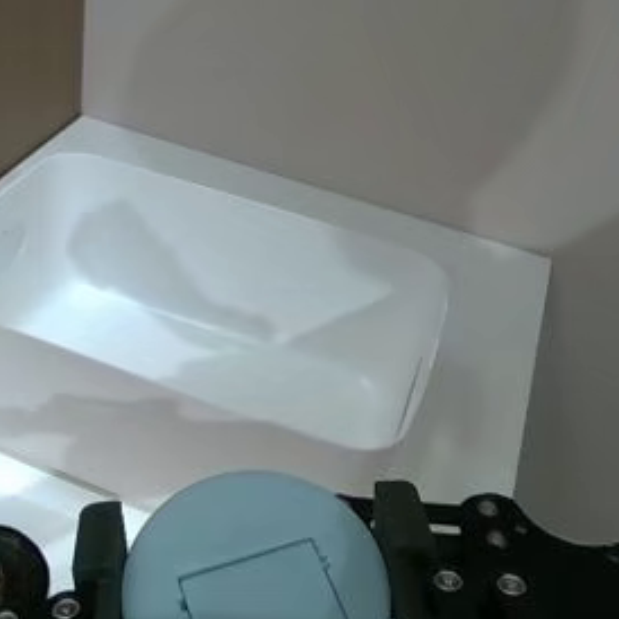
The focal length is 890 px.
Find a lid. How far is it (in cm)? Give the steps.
Pixel: (256, 599)
Edge pixels: (122, 607), (388, 583)
Span in the image = sqrt((388 - 122)^2 + (607 - 583)^2) = 267 px
Real span: about 4.9 cm
Depth = focal length * real span / span in the image = 890 * 4.9 / 267 = 16.3 cm
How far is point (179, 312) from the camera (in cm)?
69.0
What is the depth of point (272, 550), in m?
0.168
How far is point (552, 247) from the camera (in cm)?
80.3
